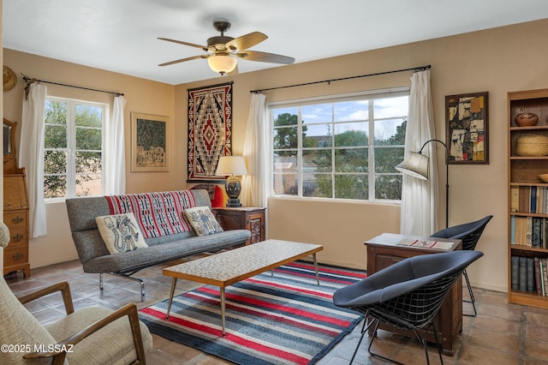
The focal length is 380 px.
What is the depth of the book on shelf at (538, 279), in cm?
331.5
